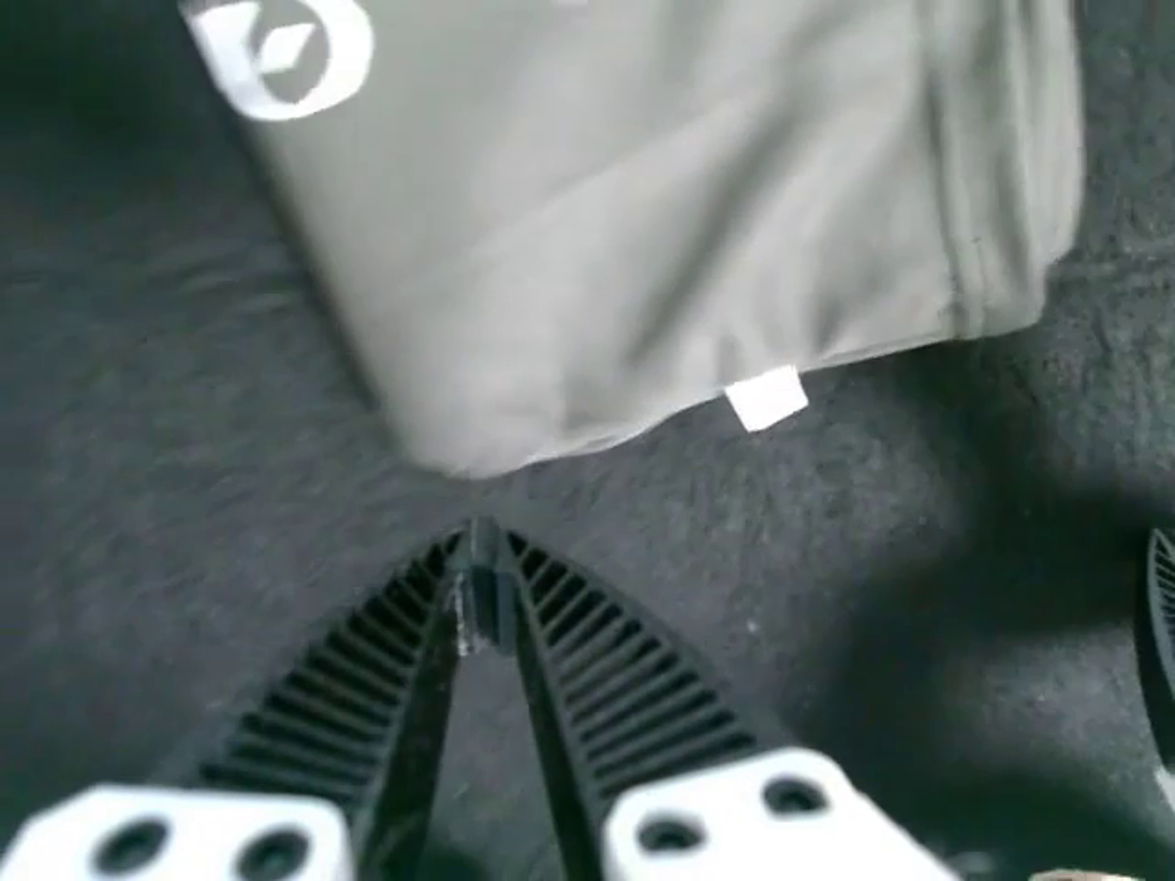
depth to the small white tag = 22.2 centimetres
